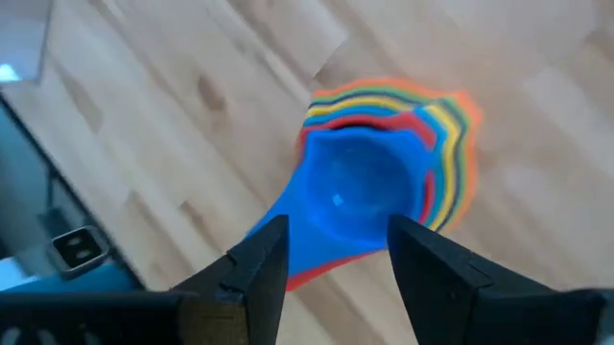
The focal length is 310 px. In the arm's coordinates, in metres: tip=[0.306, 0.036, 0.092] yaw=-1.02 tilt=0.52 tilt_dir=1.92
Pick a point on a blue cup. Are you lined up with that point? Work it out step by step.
Blue cup: at (360, 187)
Going straight down, the gripper lands at: (376, 197)
Offset right in the picture ~ -0.008 m
Offset up in the picture ~ 0.004 m
Picture right, in the arm's axes = (cos(yaw), sin(yaw)) = (cos(-1.02), sin(-1.02)) = (0.523, -0.852)
Picture up, in the arm's axes = (-sin(yaw), cos(yaw)) = (0.852, 0.523)
Move = offset right * picture right + offset up * picture up = -0.008 * (0.523, -0.852) + 0.004 * (0.852, 0.523) = (-0.001, 0.009) m
Target = tip + move = (0.306, 0.036) + (-0.001, 0.009) = (0.305, 0.045) m
Length of the move = sqrt((-0.001)**2 + 0.009**2) = 0.009 m
Lined up (within 0.02 m)? 0.009 < 0.02, so yes
